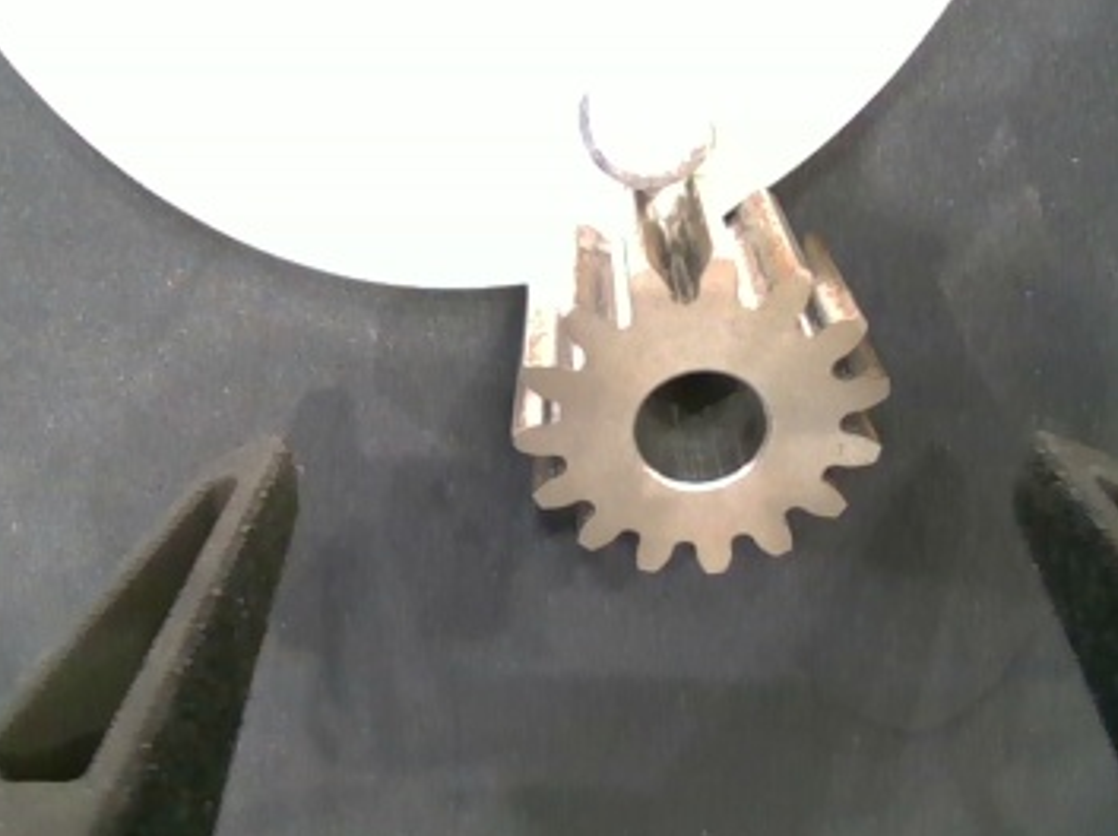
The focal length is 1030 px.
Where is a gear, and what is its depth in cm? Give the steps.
Pixel: (692, 406)
Edges: (589, 233), (788, 549)
Span in the image = √((788 - 589)² + (549 - 233)²) = 373 px
Real span ≈ 4.8 cm
Distance = focal length × real span / span in the image = 1030 × 4.8 / 373 = 13.3 cm
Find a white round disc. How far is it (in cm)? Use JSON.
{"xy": [327, 87], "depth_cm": 12.9}
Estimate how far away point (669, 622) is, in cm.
16.0
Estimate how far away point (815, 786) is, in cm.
16.9
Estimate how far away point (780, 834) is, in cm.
17.3
